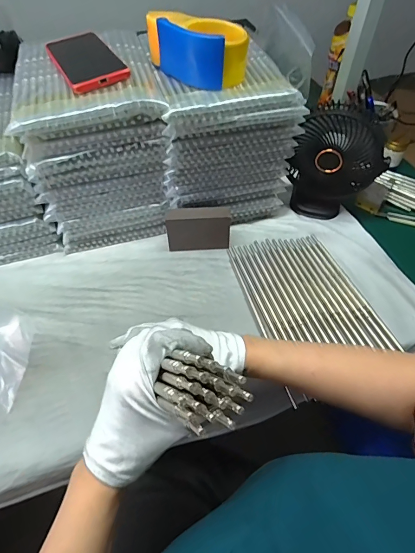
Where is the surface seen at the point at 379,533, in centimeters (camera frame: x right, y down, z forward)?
(9.8, 14.6, 20.6)

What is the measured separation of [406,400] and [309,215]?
0.383 meters

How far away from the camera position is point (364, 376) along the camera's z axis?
1.121 feet

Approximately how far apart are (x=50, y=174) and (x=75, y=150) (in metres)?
0.050

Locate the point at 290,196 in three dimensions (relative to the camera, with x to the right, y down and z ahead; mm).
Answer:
(158, -153, 686)

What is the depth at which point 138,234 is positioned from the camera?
1.990 ft

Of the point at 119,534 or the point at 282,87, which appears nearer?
the point at 119,534

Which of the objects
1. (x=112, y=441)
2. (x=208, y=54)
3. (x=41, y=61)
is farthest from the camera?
(x=41, y=61)

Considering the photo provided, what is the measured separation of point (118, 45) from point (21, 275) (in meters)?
0.377

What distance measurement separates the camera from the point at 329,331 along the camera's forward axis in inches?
19.08

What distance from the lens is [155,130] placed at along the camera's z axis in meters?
0.472

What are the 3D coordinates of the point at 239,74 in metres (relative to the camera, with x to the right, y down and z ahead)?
(0.042, -0.265, 0.474)

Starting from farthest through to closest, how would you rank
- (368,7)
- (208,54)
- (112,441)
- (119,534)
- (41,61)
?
(368,7) → (41,61) → (208,54) → (119,534) → (112,441)

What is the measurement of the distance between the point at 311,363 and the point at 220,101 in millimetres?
328

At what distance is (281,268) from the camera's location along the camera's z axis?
1.840 feet

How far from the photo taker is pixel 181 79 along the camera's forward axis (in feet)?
1.588

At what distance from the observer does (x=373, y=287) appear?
53.7cm

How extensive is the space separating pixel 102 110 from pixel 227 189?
21.3cm

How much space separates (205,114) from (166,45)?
0.360 feet

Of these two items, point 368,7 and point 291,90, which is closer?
point 291,90

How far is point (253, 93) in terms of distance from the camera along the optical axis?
0.460 meters

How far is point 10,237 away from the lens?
549 millimetres

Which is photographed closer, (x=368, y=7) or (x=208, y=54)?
(x=208, y=54)
